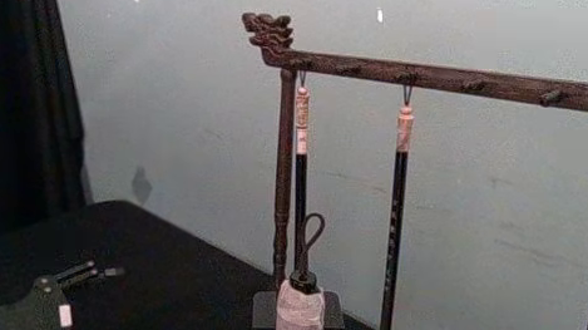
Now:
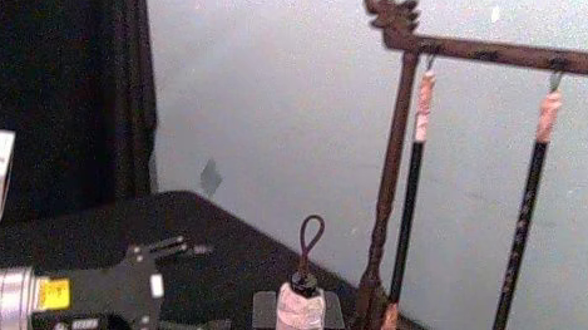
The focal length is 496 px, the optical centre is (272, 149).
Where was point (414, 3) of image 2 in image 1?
[287, 19]
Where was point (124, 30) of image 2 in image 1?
[38, 42]
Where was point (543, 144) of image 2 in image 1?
[403, 153]
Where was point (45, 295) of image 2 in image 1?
out of view
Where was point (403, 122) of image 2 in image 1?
[288, 134]
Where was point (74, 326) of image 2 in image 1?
out of view
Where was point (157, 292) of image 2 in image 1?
[65, 323]
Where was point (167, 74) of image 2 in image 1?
[87, 84]
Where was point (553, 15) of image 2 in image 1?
[429, 17]
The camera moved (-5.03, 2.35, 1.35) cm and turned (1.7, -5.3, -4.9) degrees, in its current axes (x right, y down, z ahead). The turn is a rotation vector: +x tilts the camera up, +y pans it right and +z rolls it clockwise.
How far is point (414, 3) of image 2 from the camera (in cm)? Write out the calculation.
Same point in image 1: (287, 19)
Lens distortion: small
Corrected for the turn = (287, 19) rotated by (-1.7, 5.3, 4.9) degrees = (343, 37)
Parallax in x = 343 - 414 = -71 px
Pixels from centre = 343 - 272 = 71 px
Depth = (focal length * move right - pixels from centre * move ahead) / parallax = (496 * (-5.03) - 71 * 1.35) / (-71) = (-2494.88 - 95.85) / (-71) = -2590.73 / (-71) = 36.5 cm
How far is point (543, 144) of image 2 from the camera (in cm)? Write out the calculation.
Same point in image 1: (403, 153)
Lens distortion: small
Corrected for the turn = (403, 153) rotated by (-1.7, 5.3, 4.9) degrees = (452, 182)
Parallax in x = 452 - 543 = -91 px
Pixels from centre = 452 - 272 = 180 px
Depth = (focal length * move right - pixels from centre * move ahead) / parallax = (496 * (-5.03) - 180 * 1.35) / (-91) = (-2494.88 - 243) / (-91) = -2737.88 / (-91) = 30.1 cm
